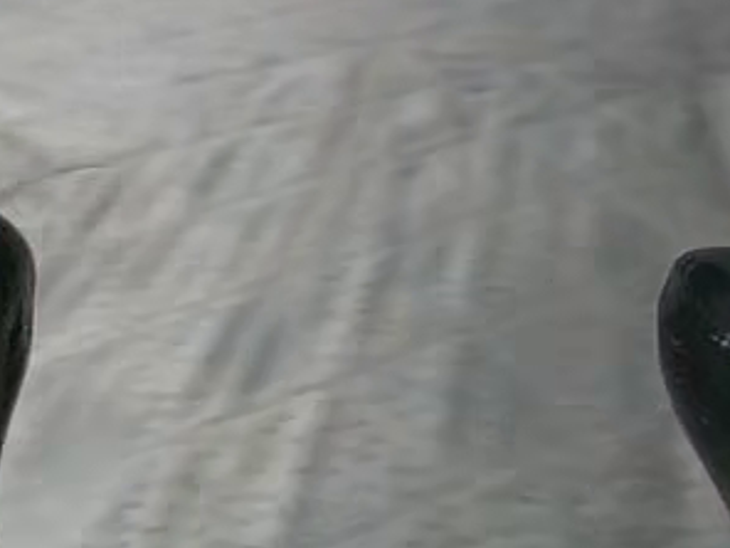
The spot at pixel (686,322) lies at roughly 0.102 meters from the camera.
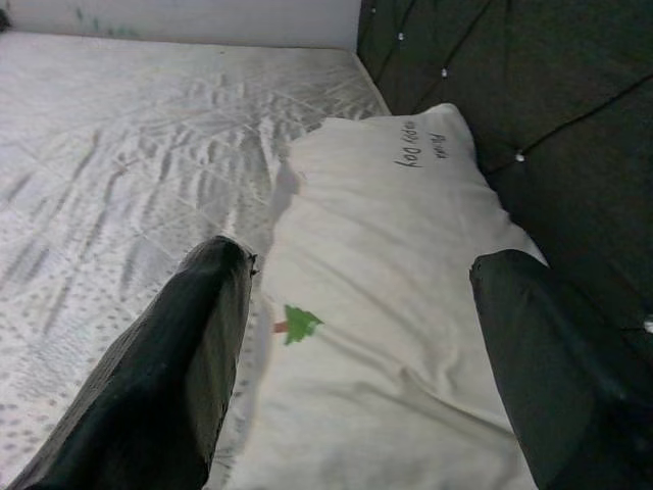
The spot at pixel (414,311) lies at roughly 0.369 meters from the camera.
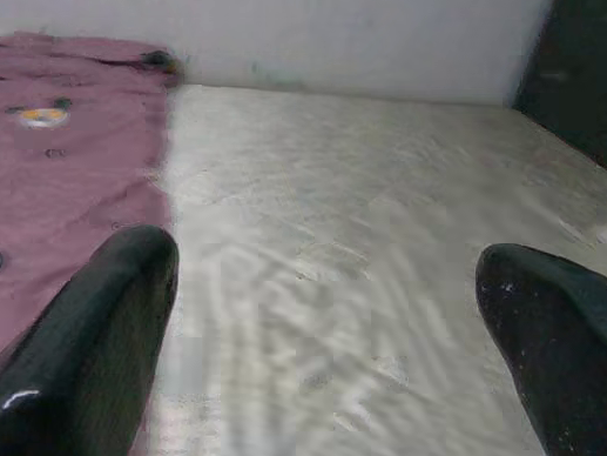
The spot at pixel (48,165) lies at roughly 0.816 meters from the camera.
